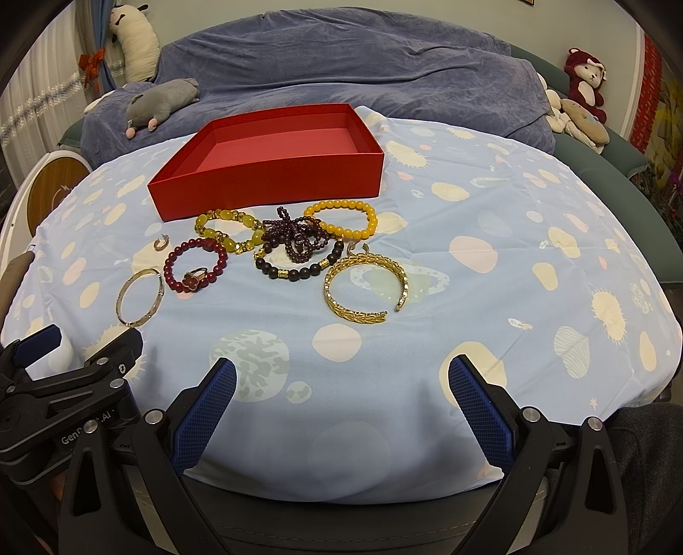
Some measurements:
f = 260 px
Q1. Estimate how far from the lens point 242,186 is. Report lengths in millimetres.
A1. 230 mm

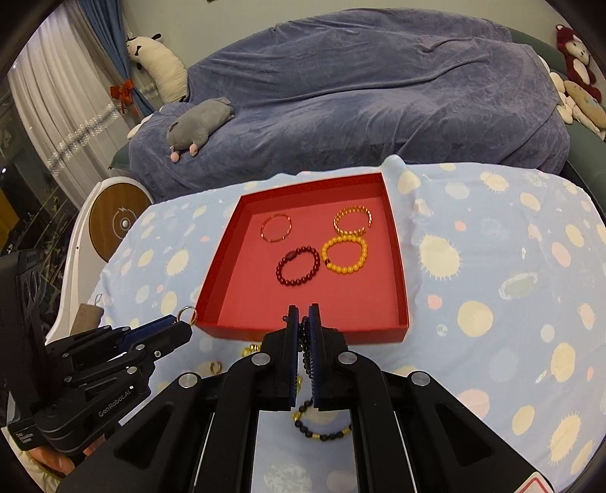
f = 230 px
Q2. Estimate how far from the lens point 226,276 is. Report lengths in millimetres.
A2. 336 mm

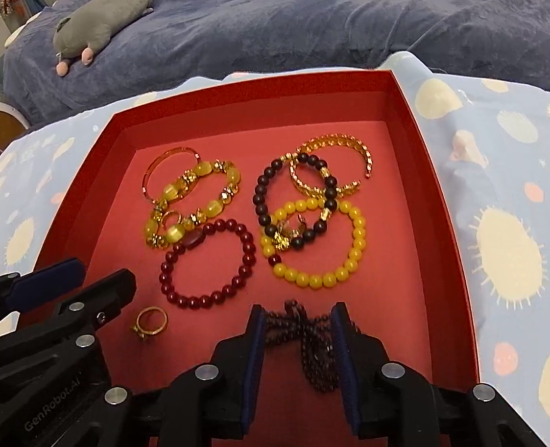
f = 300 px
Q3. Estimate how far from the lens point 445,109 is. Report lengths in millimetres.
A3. 205 mm

